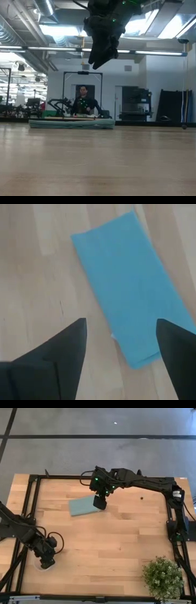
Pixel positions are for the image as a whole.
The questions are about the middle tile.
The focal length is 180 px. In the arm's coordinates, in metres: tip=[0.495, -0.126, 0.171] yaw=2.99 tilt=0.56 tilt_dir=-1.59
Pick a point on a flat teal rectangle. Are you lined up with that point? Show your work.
Flat teal rectangle: pixel (130, 286)
Spot straight below the gripper: (119, 333)
Gap right in the image: about 0.020 m
Gap up in the image: about 0.073 m
Image right, in the arm's axes = (cos(yaw), sin(yaw)) = (cos(2.99), sin(2.99)) = (-0.989, 0.151)
Image up, in the arm's axes = (-sin(yaw), cos(yaw)) = (-0.151, -0.989)
Move = gap right * image right + gap up * image up = 0.020 * (-0.989, 0.151) + 0.073 * (-0.151, -0.989) = (-0.031, -0.069) m
Goal = tip + move = (0.495, -0.126) + (-0.031, -0.069) = (0.464, -0.195) m
Distance to move = sqrt((-0.031)^2 + (-0.069)^2) = 0.076 m
Lined up (within 0.02 m)? 0.076 >= 0.02, so no
